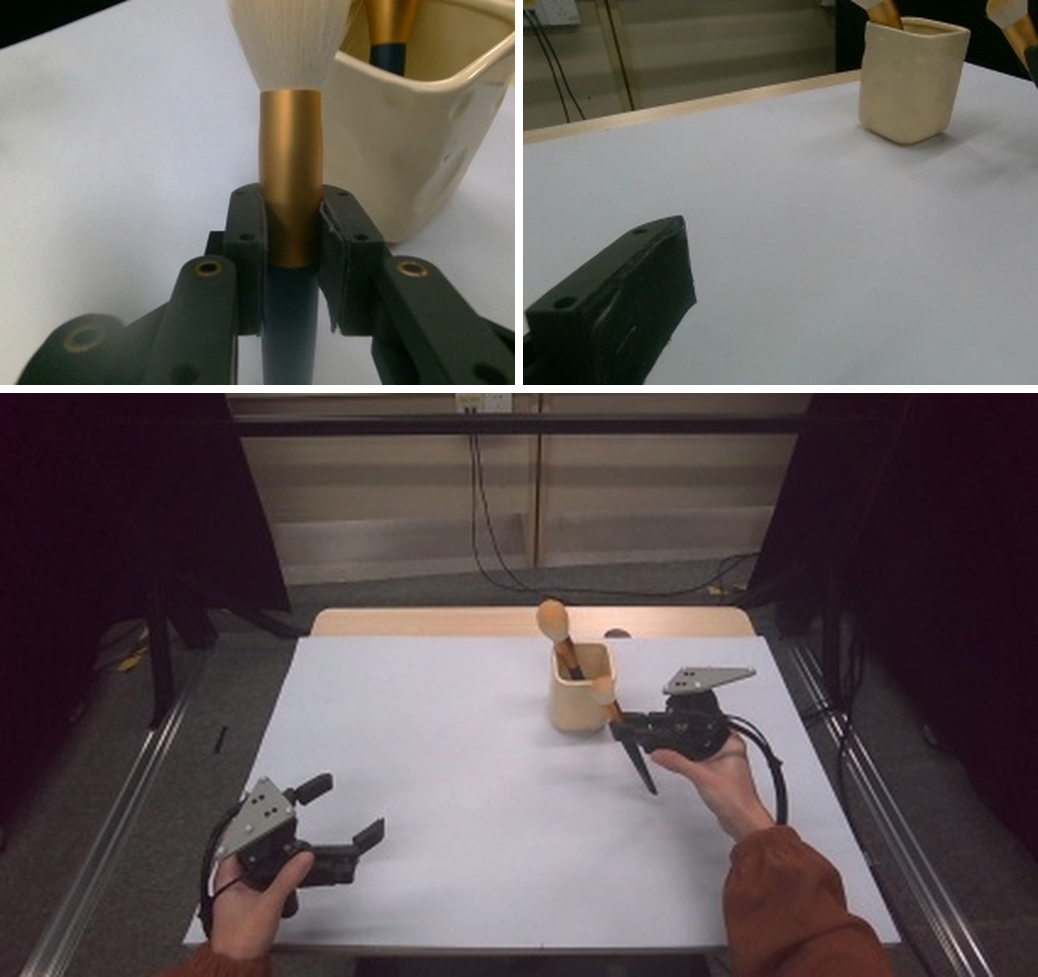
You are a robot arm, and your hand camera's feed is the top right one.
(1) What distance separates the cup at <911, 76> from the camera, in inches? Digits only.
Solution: 13.8
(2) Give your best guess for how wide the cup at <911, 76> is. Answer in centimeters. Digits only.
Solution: 9.9
